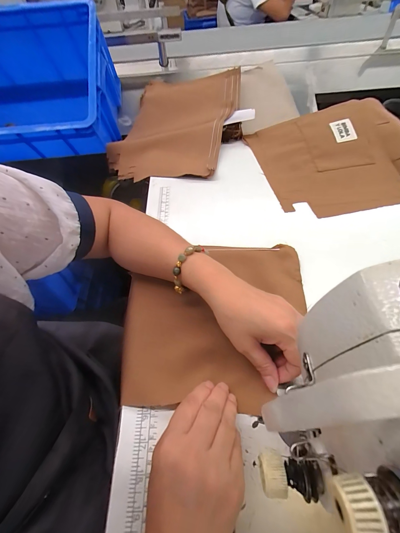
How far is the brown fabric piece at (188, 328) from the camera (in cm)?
32.5
